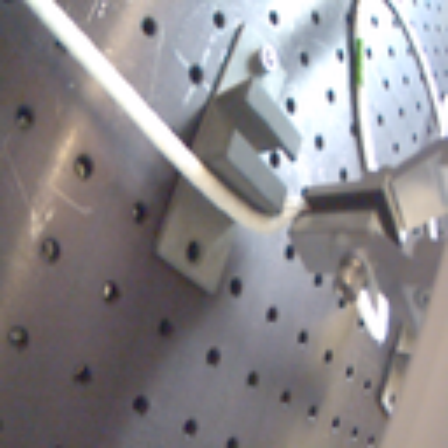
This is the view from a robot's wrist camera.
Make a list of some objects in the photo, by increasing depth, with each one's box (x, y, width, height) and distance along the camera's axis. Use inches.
1. gray metal bracket: [158, 28, 143, 266]; 5.2 in
2. gray metal bracket: [378, 326, 38, 90]; 9.2 in

